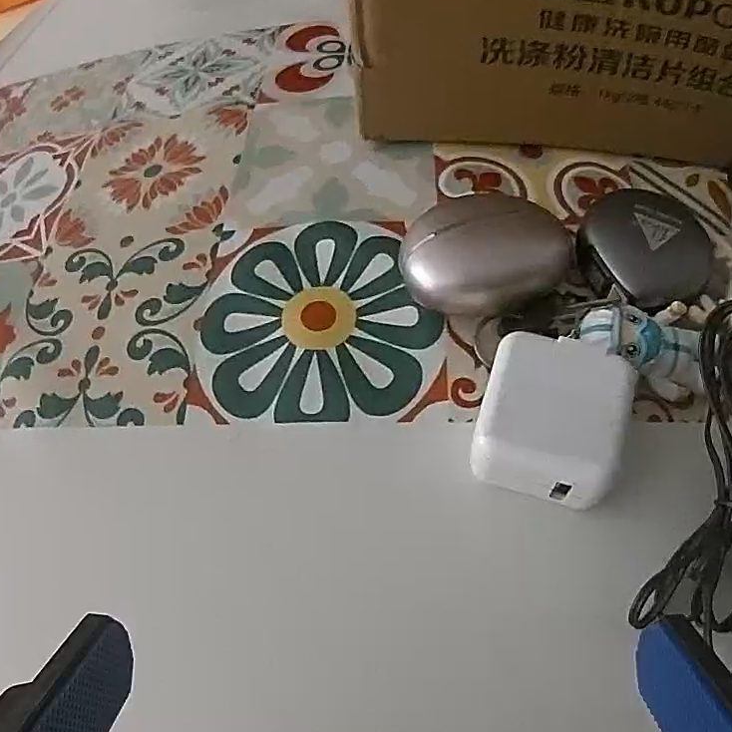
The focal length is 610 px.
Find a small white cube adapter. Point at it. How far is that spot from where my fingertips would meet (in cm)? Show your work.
Where the fingertips would meet: at (383, 605), depth ≈ 13.1 cm
Small white cube adapter: at (553, 409), depth ≈ 17.0 cm
Forward = object depth - fingertip depth = 17.0 - 13.1 = 3.9 cm
Right of the fingertips ≈ 4.8 cm
Down from the fingertips ≈ -4.5 cm
Total distance = √(forward² + right² + down²) = √(3.9² + 4.8² + (-4.5)²) = 7.6 cm
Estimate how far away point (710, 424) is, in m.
0.191
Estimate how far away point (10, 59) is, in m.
0.359
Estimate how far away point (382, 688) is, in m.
0.168
